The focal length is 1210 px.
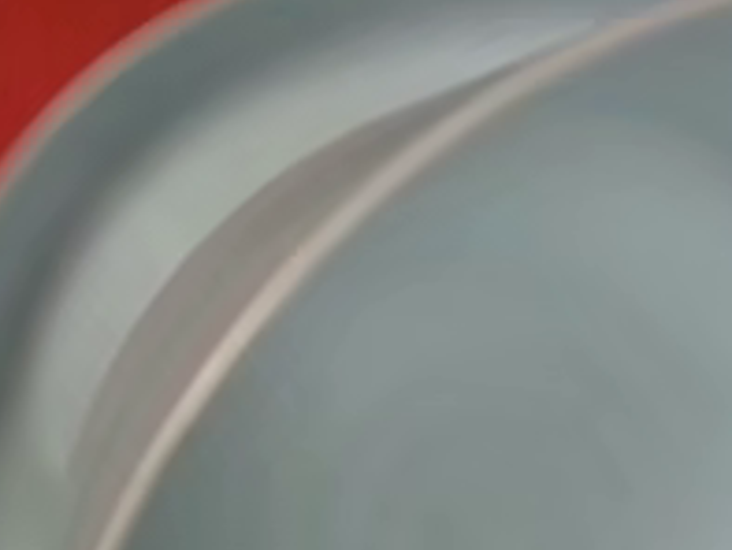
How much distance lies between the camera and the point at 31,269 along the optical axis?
0.205m

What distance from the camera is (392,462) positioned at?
0.431 feet

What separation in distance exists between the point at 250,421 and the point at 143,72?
0.090m

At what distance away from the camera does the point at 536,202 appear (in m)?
0.127

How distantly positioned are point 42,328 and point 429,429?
100 mm

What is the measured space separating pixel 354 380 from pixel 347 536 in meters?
0.017

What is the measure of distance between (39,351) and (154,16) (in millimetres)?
64

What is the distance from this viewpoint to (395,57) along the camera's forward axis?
0.206 m

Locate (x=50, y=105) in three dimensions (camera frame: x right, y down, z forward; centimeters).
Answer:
(-5.8, -3.1, 21.5)

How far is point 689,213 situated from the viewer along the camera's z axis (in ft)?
0.424

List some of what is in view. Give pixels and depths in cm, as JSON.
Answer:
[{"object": "light blue cup", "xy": [618, 436], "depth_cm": 13.6}]

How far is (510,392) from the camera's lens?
13.3 centimetres

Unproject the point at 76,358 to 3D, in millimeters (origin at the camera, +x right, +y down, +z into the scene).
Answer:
(-51, 15, 210)

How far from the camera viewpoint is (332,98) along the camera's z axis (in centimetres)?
20.7

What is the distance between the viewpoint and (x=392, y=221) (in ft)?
0.410
